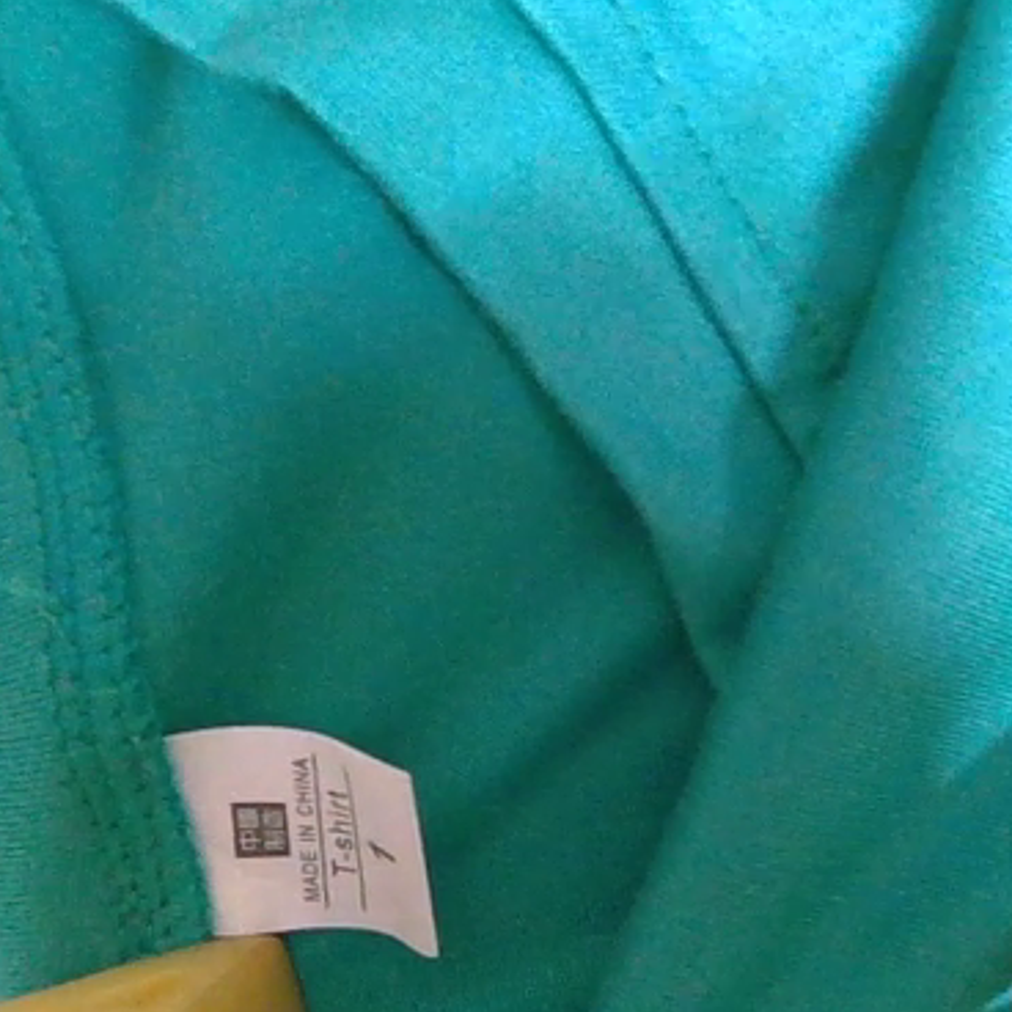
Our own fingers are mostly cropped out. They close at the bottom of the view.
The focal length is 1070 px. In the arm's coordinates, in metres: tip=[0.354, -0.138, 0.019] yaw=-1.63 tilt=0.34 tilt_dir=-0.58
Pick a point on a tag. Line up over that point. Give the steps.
Tag: pixel (309, 845)
Spot straight below the gripper: (654, 976)
Offset right in the image ≈ -0.029 m
Offset up in the image ≈ 0.014 m
Image right, in the arm's axes = (cos(yaw), sin(yaw)) = (cos(-1.63), sin(-1.63)) = (-0.059, -0.998)
Image up, in the arm's axes = (-sin(yaw), cos(yaw)) = (0.998, -0.059)
Move = offset right × image right + offset up × image up = -0.029 × (-0.059, -0.998) + 0.014 × (0.998, -0.059) = (0.016, 0.028) m
Goal = tip + move = (0.354, -0.138) + (0.016, 0.028) = (0.370, -0.110) m
Length of the move = √(0.016² + 0.028²) = 0.032 m
Lined up before moving (within 0.02 m)? 0.032 ≥ 0.02, so no
